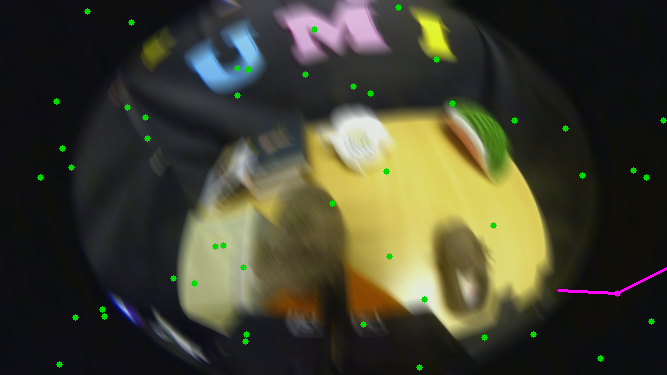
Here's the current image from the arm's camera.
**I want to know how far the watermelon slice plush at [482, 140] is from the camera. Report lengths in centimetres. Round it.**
Approx. 33 cm

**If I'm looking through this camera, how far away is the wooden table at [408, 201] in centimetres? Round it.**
Approx. 40 cm

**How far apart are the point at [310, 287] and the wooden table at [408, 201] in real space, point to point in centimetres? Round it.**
Approx. 36 cm

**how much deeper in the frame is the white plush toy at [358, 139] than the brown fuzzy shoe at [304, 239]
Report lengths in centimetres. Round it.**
Approx. 31 cm

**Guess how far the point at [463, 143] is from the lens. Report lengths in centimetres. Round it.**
Approx. 42 cm

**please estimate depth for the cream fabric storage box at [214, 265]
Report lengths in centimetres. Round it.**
Approx. 32 cm

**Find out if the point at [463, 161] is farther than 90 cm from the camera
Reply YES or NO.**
NO

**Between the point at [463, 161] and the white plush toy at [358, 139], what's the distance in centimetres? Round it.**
Approx. 32 cm

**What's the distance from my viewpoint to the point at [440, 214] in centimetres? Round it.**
Approx. 35 cm

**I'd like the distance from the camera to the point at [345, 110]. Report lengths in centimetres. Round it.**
Approx. 70 cm

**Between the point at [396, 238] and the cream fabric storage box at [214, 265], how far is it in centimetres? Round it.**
Approx. 43 cm

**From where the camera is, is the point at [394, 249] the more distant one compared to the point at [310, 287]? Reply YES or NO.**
YES

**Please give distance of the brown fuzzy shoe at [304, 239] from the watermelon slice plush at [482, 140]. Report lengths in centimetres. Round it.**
Approx. 48 cm

